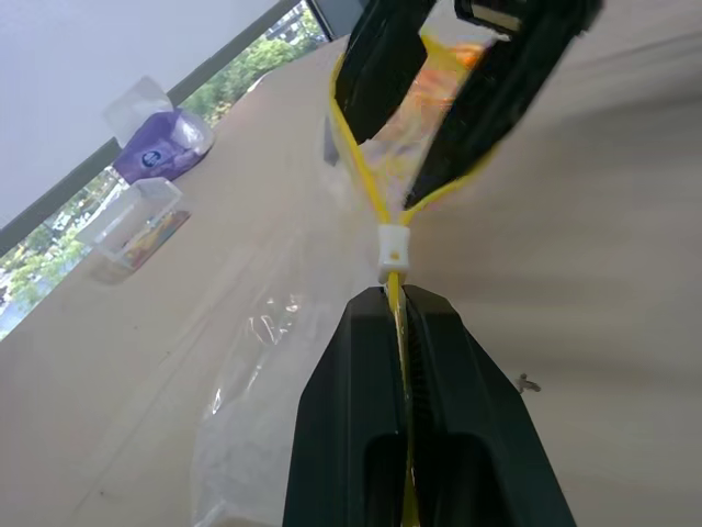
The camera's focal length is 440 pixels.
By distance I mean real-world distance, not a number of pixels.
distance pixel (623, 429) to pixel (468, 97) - 10.1 centimetres
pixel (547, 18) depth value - 11.4 centimetres
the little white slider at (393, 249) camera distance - 9.9 centimetres
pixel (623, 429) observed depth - 11.6 centimetres
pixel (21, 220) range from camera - 61.8 centimetres
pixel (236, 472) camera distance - 16.0 centimetres
